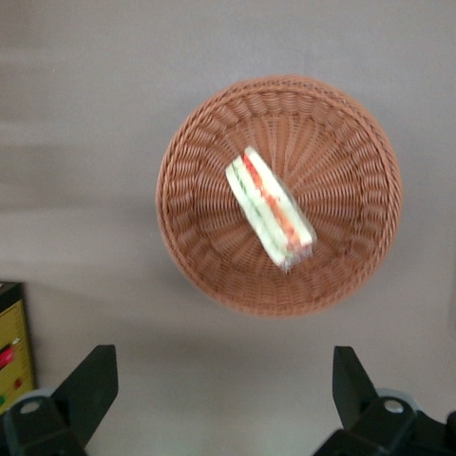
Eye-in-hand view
The sandwich doesn't move. Which way, right or left, does the round reddish-brown basket at (x=348, y=133) need to travel in the image to reach it?
Left
Can you tell me whether moving the gripper 70 cm forward would bring its fingertips beyond the round reddish-brown basket at (x=348, y=133)? Return a boolean.
True
If the goal is to close the gap to the sandwich, should the gripper travel up or down in the image?
Up
Up or down: which image direction moves the gripper away from the round reddish-brown basket at (x=348, y=133)?
Down
